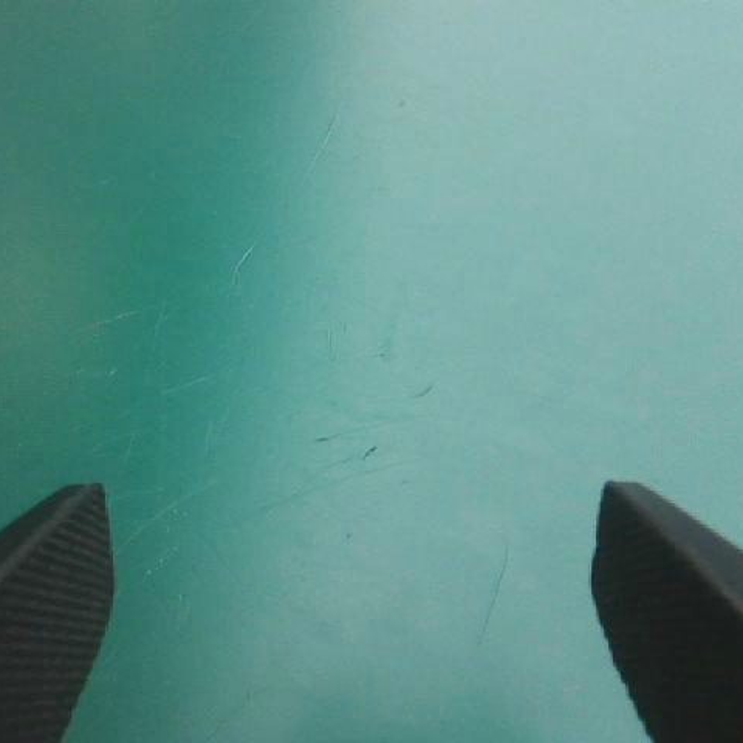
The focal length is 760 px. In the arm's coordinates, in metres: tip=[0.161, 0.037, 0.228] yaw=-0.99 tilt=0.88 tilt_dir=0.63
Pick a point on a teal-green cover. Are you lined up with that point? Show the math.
Teal-green cover: at (341, 231)
Spot straight below the gripper: (367, 660)
Gap right in the image ≈ -0.010 m
Gap up in the image ≈ 0.175 m
Image right, in the arm's axes = (cos(yaw), sin(yaw)) = (cos(-0.99), sin(-0.99)) = (0.549, -0.836)
Image up, in the arm's axes = (-sin(yaw), cos(yaw)) = (0.836, 0.549)
Move = gap right × image right + gap up × image up = -0.010 × (0.549, -0.836) + 0.175 × (0.836, 0.549) = (0.141, 0.104) m
New position = tip + move = (0.161, 0.037) + (0.141, 0.104) = (0.302, 0.141) m
Distance to move = √(0.141² + 0.104²) = 0.175 m
Lined up (within 0.02 m)? 0.175 ≥ 0.02, so no
